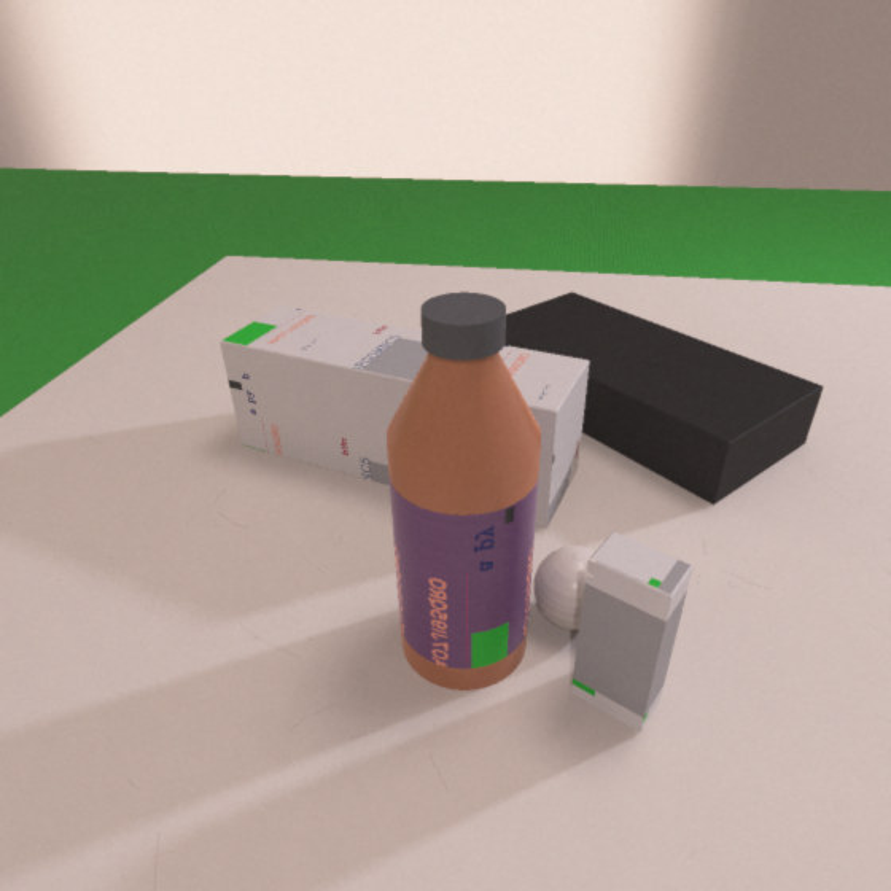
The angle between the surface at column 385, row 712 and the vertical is 90°.
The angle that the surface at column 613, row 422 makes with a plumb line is 0°.
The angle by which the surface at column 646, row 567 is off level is 0°.
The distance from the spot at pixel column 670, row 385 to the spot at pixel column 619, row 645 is 22 centimetres.
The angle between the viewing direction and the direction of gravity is 57°.
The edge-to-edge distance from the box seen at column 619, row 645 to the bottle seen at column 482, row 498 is 3 centimetres.
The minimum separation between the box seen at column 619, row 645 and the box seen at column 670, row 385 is 15 centimetres.
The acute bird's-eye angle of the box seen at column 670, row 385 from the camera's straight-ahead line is 37°.
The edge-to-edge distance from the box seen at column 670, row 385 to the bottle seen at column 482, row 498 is 15 centimetres.
